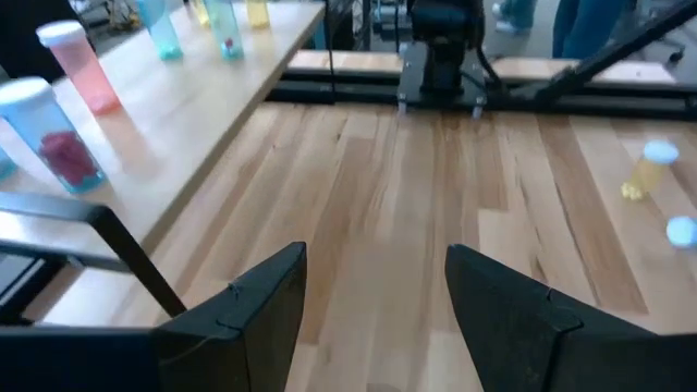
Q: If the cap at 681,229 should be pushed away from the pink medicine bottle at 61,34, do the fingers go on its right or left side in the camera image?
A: left
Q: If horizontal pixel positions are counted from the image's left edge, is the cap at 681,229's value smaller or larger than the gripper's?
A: larger
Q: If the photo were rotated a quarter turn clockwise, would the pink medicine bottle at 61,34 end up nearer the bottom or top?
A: top
